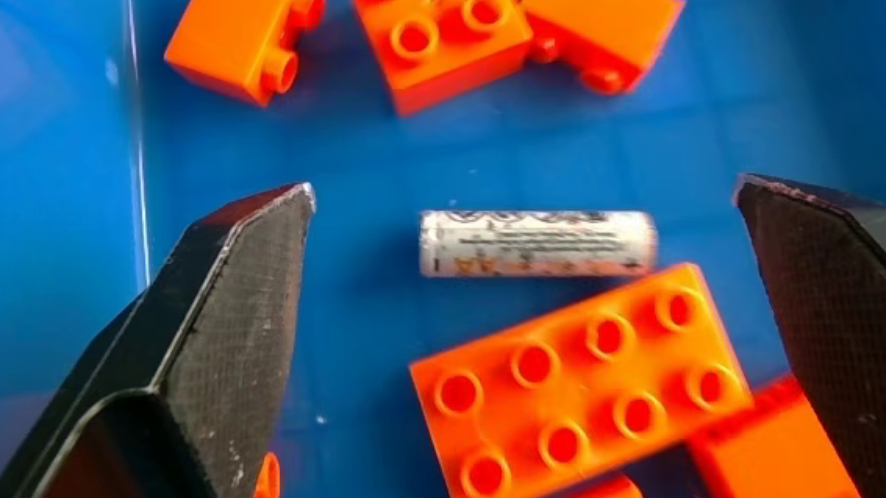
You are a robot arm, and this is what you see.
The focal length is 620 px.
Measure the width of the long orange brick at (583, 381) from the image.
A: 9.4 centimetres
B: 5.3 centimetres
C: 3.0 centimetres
C
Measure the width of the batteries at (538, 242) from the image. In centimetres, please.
1.3 centimetres.
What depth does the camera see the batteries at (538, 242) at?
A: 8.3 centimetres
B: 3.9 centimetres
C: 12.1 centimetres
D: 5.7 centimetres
C
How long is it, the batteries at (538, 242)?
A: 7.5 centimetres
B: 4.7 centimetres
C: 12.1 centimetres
B
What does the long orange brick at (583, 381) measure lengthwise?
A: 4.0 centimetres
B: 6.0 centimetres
B
